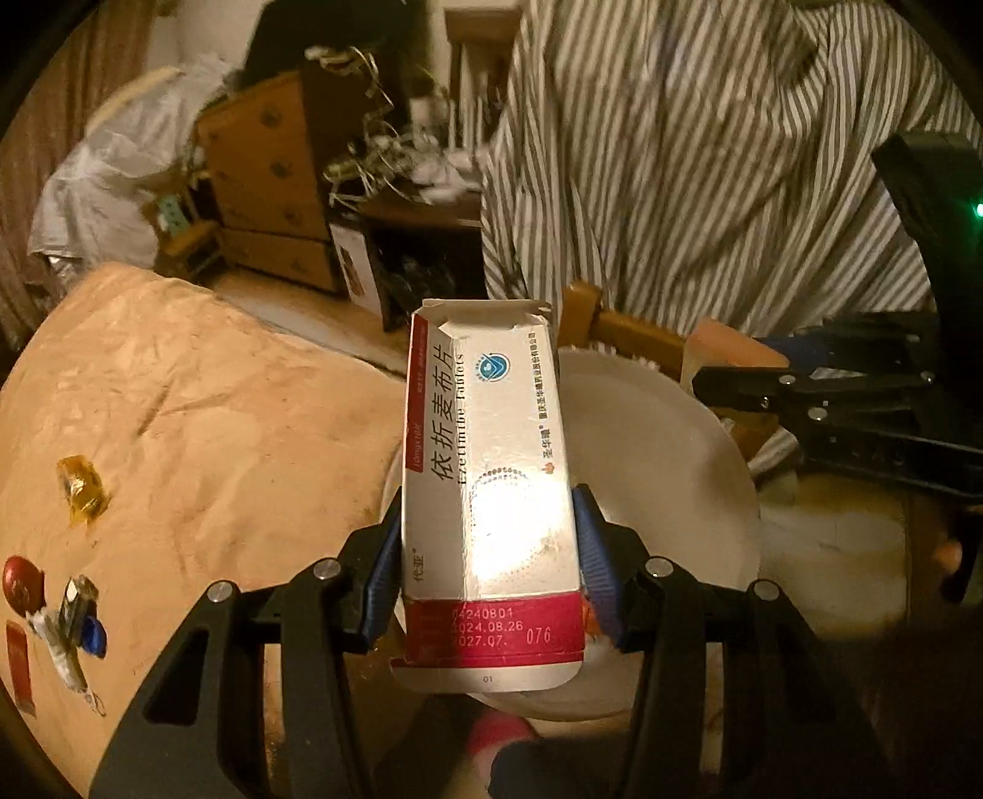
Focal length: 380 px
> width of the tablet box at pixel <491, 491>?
5.1 cm
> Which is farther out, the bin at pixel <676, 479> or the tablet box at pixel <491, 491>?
the bin
